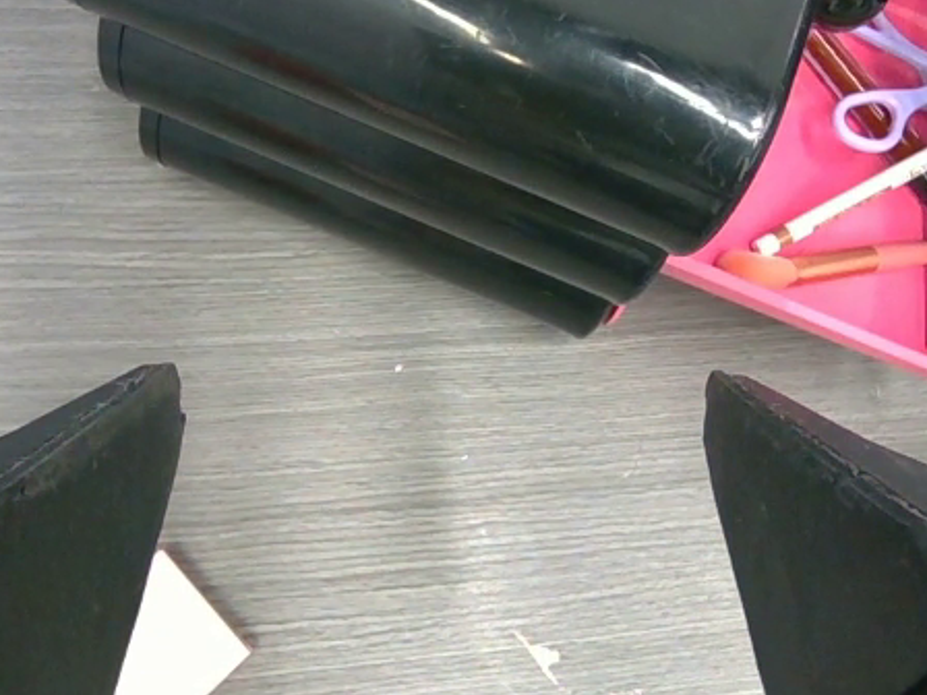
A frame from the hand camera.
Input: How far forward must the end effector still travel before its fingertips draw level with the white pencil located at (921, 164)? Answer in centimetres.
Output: 16.5 cm
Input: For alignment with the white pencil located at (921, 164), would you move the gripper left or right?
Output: Right
